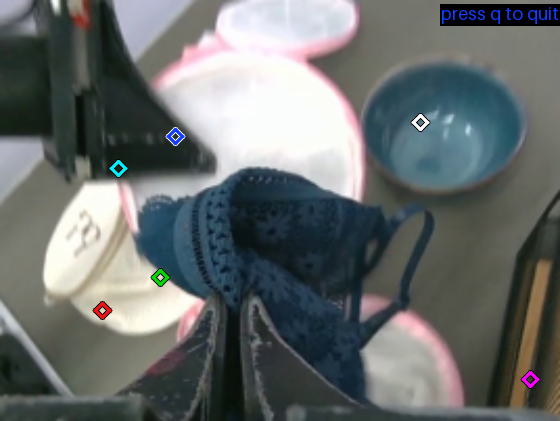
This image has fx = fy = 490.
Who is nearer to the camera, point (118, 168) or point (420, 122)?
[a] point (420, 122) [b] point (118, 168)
[b]
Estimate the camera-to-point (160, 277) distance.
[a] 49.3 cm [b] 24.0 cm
[a]
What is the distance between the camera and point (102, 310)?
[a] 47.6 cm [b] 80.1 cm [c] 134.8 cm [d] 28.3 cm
[a]
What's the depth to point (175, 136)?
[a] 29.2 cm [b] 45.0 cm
[a]
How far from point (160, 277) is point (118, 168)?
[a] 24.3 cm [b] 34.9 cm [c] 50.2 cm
[a]
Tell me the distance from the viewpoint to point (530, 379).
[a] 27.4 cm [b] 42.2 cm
[a]
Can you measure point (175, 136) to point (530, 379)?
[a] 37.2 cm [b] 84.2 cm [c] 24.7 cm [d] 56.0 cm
[c]
